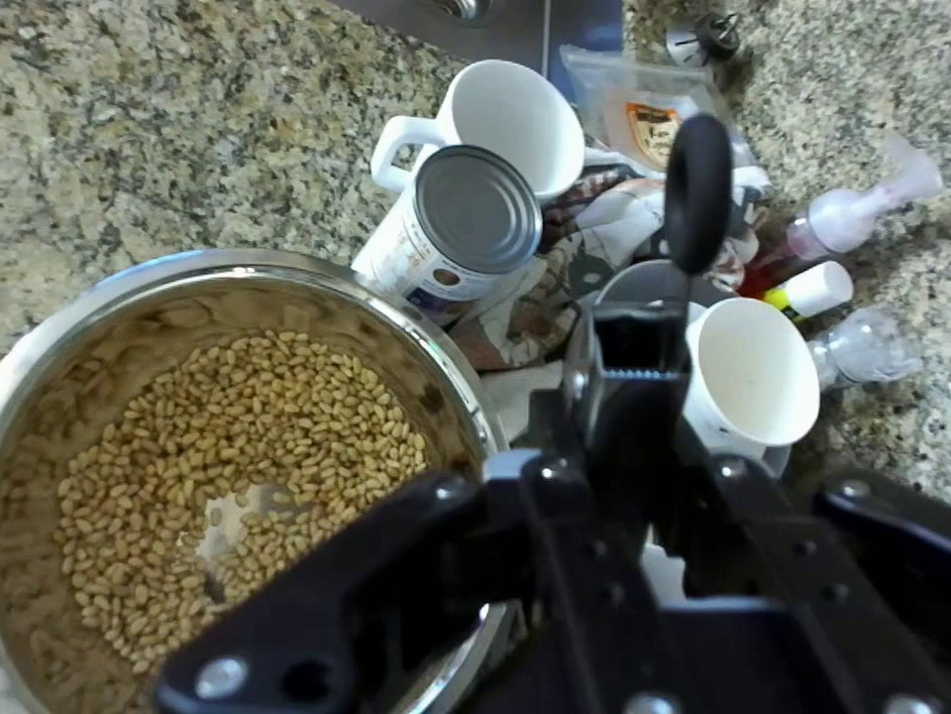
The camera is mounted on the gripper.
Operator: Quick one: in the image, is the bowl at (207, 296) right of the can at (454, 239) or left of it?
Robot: left
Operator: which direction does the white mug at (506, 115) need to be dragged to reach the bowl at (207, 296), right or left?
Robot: left
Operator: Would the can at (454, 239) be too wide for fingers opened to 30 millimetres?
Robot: yes
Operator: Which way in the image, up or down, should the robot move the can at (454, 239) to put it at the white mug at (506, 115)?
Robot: up
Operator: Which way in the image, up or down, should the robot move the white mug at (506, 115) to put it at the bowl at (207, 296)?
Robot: down
